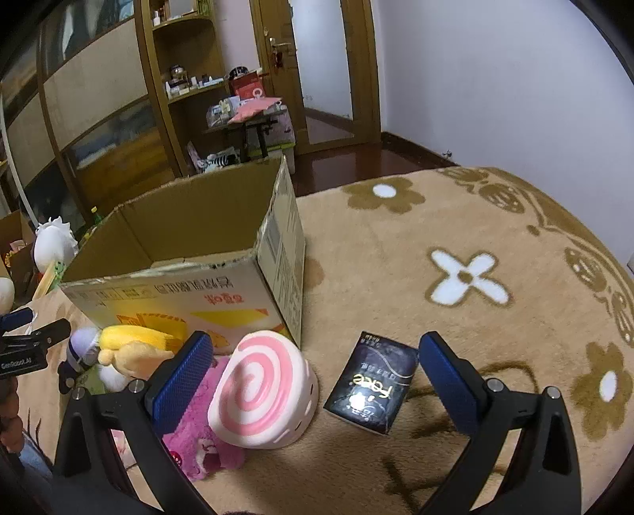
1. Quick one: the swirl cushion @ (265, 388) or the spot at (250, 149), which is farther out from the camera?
That would be the spot at (250, 149).
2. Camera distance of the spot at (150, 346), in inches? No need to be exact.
Maybe 5 in.
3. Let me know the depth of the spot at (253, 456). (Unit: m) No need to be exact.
Its depth is about 0.13 m.
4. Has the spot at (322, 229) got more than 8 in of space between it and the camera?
yes
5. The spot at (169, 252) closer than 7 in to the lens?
no
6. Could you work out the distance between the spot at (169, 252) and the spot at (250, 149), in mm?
approx 1229 mm
